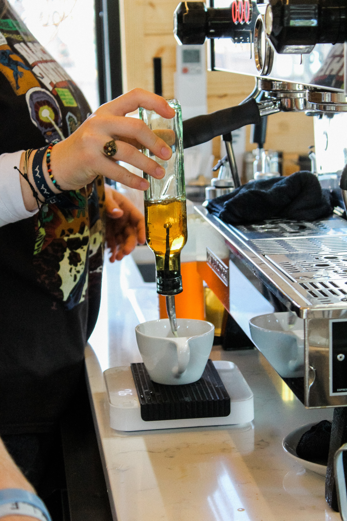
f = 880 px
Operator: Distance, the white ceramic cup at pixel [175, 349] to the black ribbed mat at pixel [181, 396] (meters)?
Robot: 0.062 meters
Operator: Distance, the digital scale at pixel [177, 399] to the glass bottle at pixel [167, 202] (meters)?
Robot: 0.235 meters
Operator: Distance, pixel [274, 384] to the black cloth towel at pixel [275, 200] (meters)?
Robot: 0.264 meters
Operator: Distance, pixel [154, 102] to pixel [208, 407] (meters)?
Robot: 0.365 meters
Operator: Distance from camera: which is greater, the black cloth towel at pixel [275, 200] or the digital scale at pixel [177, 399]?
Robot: The black cloth towel
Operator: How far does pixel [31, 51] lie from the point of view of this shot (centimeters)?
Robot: 121.1 centimeters
